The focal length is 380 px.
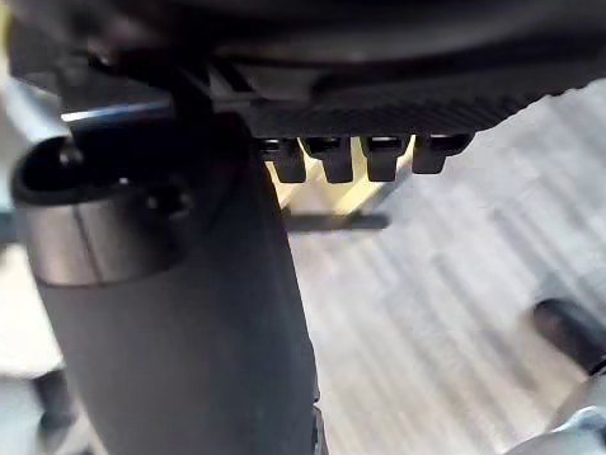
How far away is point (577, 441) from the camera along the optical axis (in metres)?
0.220

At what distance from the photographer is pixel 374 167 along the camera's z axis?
0.382 ft

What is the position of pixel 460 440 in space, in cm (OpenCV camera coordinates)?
(26.1, 35.3, 60.2)

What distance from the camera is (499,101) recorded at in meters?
0.058

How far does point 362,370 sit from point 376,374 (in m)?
0.031

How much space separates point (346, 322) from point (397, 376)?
5.48 inches

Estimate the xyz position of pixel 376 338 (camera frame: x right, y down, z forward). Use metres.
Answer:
(0.140, 0.210, 0.703)

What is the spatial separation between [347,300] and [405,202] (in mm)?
226

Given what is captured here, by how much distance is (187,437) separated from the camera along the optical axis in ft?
0.230

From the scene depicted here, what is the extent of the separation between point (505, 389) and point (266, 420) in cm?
62.1

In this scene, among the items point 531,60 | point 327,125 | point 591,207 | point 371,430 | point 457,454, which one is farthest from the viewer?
point 371,430

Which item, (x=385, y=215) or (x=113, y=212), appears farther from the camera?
(x=385, y=215)

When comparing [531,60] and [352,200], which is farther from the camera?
[352,200]

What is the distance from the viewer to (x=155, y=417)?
0.225 feet

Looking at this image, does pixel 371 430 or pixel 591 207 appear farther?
pixel 371 430

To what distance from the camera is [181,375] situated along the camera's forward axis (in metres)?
0.064

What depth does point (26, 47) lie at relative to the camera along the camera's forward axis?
53mm

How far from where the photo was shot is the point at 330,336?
77.2cm

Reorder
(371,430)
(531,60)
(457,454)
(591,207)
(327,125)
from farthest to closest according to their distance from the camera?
(371,430) → (457,454) → (591,207) → (327,125) → (531,60)

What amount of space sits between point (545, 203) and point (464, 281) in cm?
16.9

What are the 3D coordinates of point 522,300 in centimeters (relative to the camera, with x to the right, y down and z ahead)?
(33.1, 11.0, 54.3)

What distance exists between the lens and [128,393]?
6.7 centimetres

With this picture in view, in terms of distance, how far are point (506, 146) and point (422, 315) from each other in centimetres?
30.8
